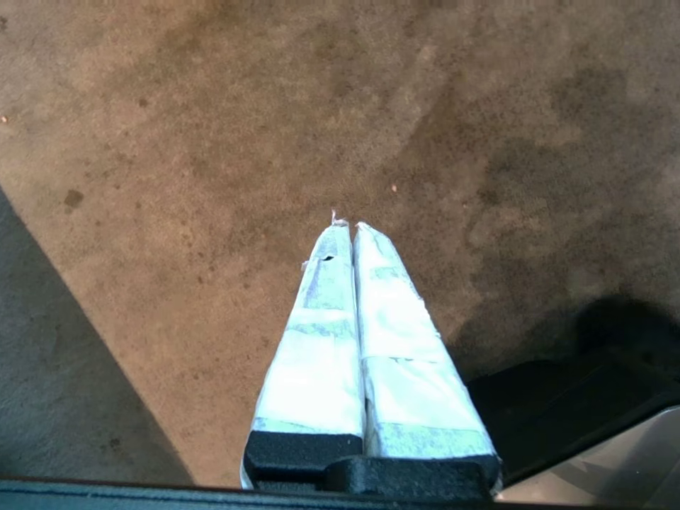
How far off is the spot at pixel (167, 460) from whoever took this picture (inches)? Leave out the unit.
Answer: 23.3
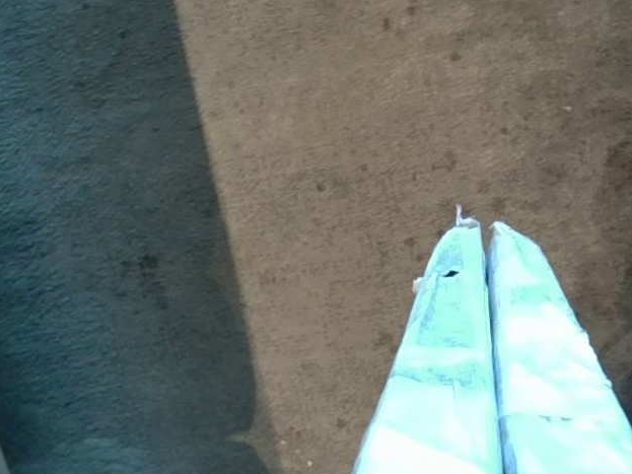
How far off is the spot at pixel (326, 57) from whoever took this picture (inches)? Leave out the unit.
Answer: 19.5
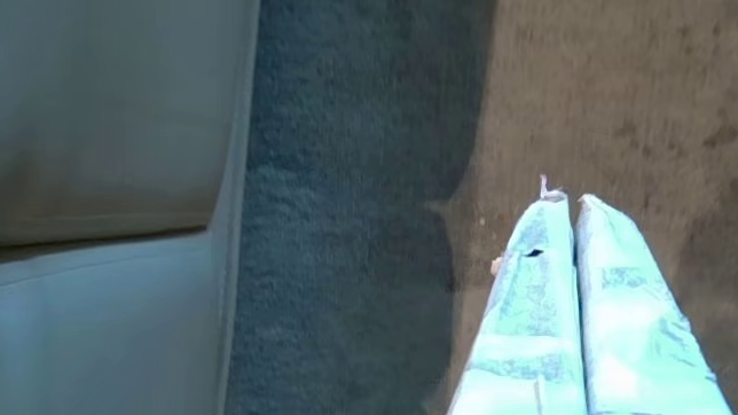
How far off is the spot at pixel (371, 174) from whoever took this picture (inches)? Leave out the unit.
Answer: 23.3
